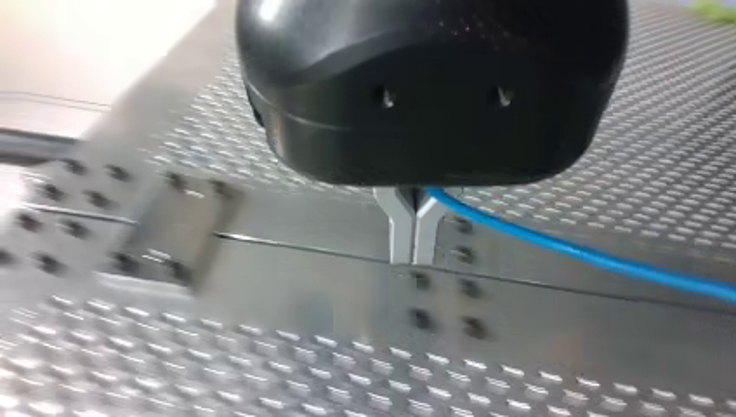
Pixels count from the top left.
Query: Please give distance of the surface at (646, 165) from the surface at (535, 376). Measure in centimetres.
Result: 27.3 centimetres
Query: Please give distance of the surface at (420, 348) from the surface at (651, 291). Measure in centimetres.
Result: 16.4 centimetres
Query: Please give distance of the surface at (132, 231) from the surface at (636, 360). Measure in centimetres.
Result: 30.3 centimetres
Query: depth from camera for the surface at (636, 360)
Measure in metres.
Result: 0.295 metres
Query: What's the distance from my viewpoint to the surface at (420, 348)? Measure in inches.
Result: 11.2 inches
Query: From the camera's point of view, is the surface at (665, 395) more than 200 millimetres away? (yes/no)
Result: yes
